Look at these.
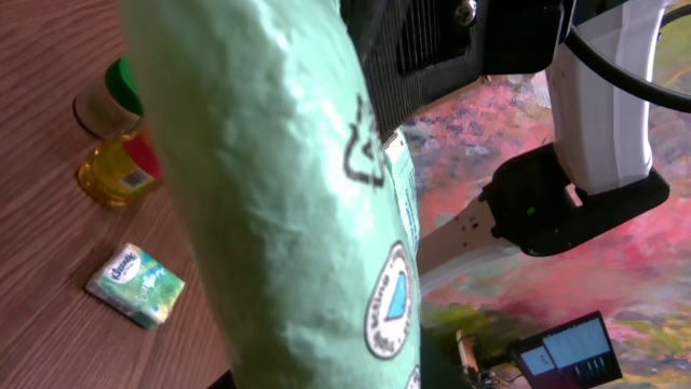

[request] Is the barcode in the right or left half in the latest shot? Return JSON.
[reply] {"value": "left"}
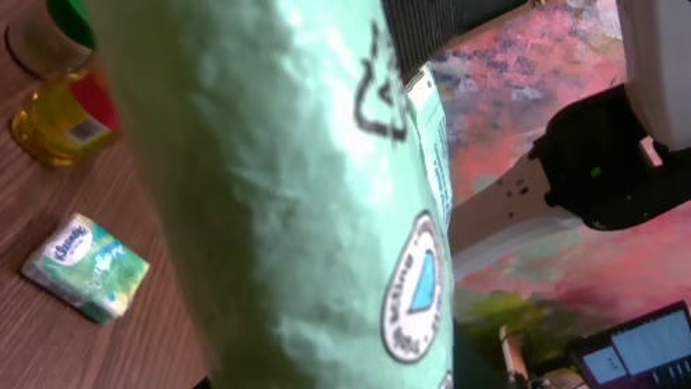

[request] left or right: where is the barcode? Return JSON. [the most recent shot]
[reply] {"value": "left"}
